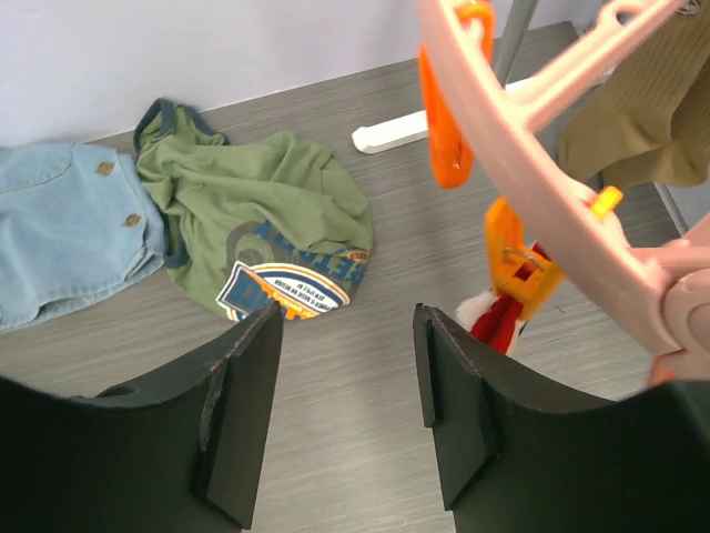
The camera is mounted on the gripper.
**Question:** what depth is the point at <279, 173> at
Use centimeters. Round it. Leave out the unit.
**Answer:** 51

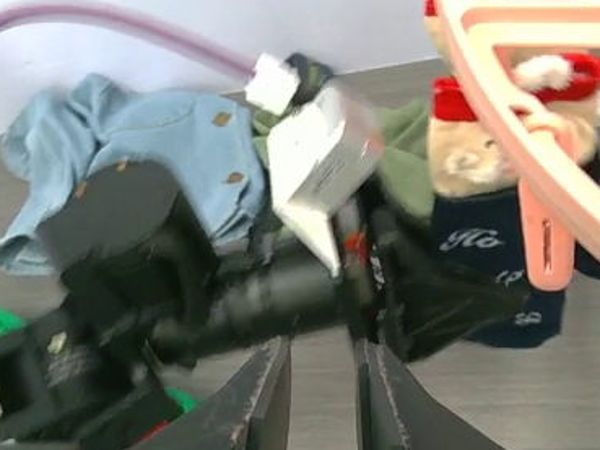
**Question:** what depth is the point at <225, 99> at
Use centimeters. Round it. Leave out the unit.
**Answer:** 78

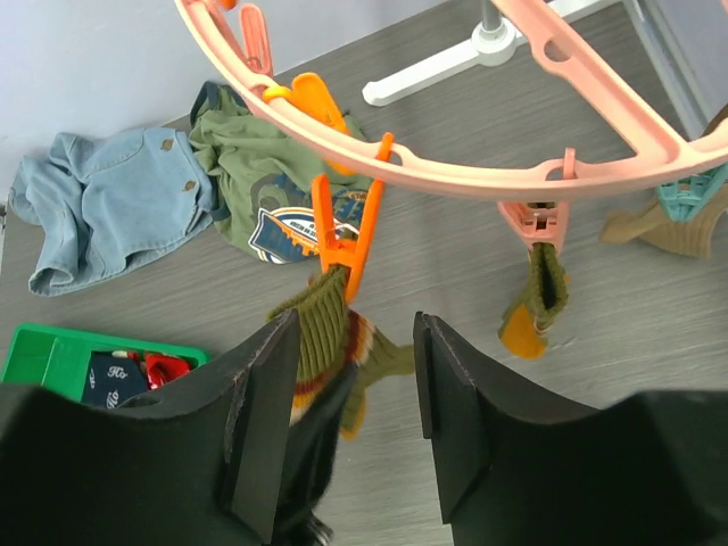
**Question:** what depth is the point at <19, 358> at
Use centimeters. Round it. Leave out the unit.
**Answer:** 68

